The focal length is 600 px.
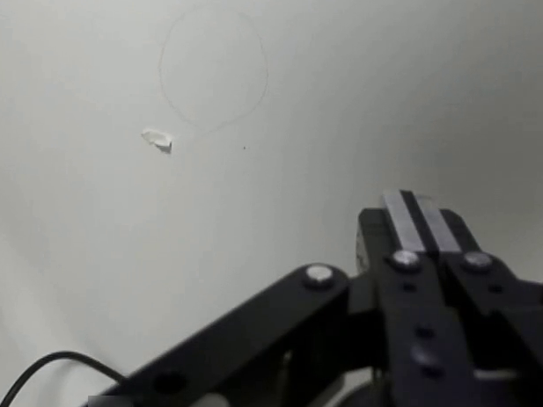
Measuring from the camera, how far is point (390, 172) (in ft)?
1.50

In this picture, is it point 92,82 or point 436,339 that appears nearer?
point 436,339

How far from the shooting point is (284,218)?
0.49 metres

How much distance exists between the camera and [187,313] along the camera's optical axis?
55.0cm

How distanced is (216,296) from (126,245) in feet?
0.29

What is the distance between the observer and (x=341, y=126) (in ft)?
1.46

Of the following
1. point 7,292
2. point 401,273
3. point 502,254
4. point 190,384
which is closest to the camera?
point 190,384

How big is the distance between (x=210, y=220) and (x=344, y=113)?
0.14 m

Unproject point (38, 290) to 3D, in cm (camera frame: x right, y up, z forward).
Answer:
(-21.3, -7.9, 56.5)

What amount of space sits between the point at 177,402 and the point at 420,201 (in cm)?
9.1

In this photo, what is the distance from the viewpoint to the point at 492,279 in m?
0.12

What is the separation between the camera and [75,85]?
46.1 cm

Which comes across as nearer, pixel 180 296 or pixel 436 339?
pixel 436 339

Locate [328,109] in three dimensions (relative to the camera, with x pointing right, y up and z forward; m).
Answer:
(0.042, 0.070, 0.439)

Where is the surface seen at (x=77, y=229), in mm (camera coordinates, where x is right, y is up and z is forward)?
(-166, -22, 525)

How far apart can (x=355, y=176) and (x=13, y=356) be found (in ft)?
1.27

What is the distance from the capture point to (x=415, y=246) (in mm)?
133

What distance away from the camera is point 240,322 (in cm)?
10.7

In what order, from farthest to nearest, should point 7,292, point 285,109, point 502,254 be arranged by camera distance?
point 7,292 → point 502,254 → point 285,109

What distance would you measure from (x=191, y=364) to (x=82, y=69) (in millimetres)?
401

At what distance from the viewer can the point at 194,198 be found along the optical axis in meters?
0.49

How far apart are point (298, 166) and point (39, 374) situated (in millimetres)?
352

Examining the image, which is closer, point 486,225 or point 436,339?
point 436,339
